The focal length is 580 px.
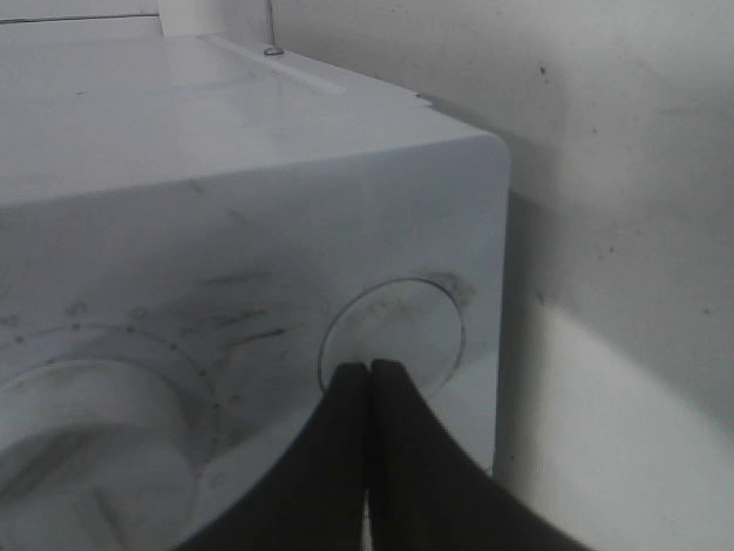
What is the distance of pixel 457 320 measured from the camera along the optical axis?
0.446 feet

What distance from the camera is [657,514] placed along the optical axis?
0.431ft

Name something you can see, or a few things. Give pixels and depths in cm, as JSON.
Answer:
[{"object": "round button", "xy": [401, 324], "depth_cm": 13.0}]

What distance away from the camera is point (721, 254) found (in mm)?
103

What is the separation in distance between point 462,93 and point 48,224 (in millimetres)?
116

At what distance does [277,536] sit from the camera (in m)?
0.063

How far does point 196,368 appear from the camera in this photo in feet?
0.371

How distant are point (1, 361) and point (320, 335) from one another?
0.185 ft

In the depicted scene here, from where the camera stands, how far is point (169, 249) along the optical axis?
104 mm

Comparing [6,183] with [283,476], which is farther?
[6,183]

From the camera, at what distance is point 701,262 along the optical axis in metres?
0.107

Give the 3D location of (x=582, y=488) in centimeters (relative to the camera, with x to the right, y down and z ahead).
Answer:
(5.5, 5.5, 15.4)

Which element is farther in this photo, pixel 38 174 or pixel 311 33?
pixel 311 33

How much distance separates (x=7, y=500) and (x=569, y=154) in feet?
0.411

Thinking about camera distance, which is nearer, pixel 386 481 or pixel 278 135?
pixel 386 481

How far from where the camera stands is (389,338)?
0.426ft

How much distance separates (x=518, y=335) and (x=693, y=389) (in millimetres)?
54

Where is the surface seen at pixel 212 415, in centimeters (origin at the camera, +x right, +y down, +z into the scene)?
(-3.1, 2.8, 11.9)
